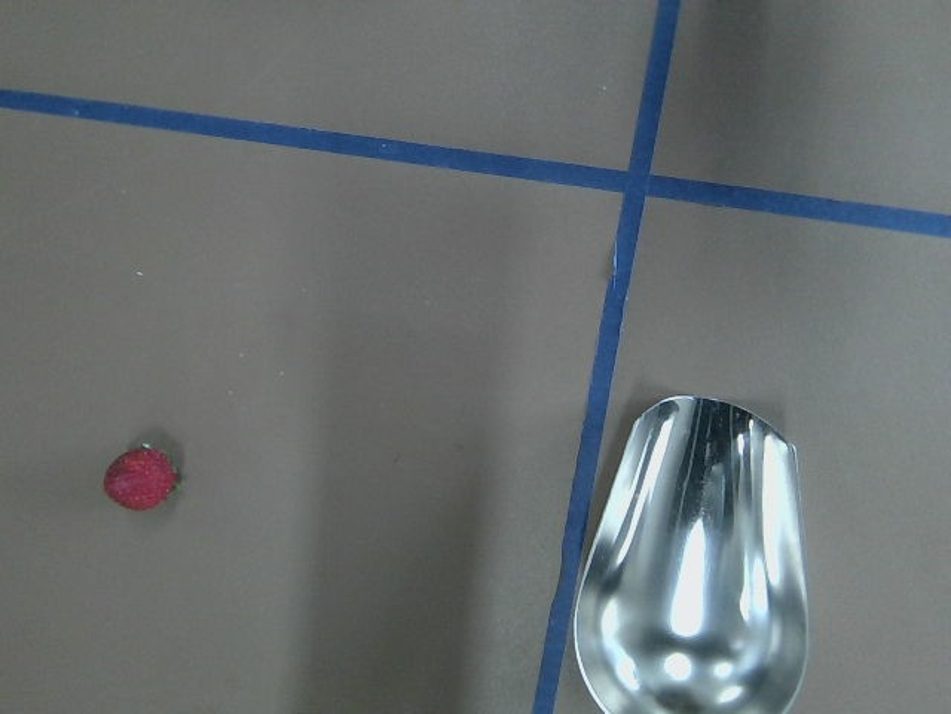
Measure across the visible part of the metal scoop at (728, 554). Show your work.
Physical size ≈ 9.3 cm
Opposite edges: (590, 554), (803, 554)
Apparent size = 803 − 590 = 213 px
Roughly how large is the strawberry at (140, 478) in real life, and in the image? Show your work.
Physical size ≈ 3.0 cm
Opposite edges: (118, 456), (163, 500)
Apparent size = √((163 − 118)² + (500 − 456)²) = 63 px
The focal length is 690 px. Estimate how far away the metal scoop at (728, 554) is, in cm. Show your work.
Depth = focal length × physical size / apparent size = 690 × 9.3 / 213 = 30.1 cm
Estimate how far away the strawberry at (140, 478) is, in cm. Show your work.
Depth = focal length × physical size / apparent size = 690 × 3.0 / 63 = 32.9 cm
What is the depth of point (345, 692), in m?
0.35
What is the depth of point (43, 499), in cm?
36.6
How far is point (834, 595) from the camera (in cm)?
31.8
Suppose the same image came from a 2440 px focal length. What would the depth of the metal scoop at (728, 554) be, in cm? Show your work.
Depth = focal length × physical size / apparent size = 2440 × 9.3 / 213 = 106.5 cm
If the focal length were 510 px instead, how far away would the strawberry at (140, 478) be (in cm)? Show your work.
Depth = focal length × physical size / apparent size = 510 × 3.0 / 63 = 24.3 cm
